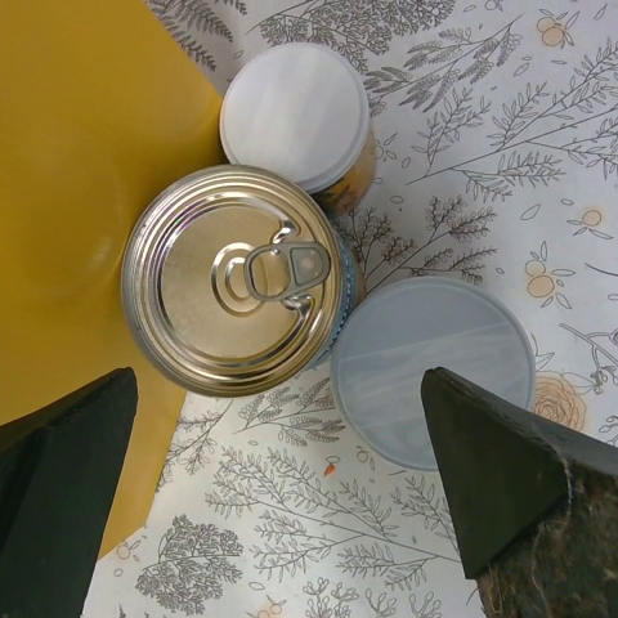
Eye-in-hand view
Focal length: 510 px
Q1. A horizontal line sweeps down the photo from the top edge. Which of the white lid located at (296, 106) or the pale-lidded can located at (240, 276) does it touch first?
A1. The white lid

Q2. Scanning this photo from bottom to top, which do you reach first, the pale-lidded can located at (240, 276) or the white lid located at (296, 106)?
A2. The pale-lidded can

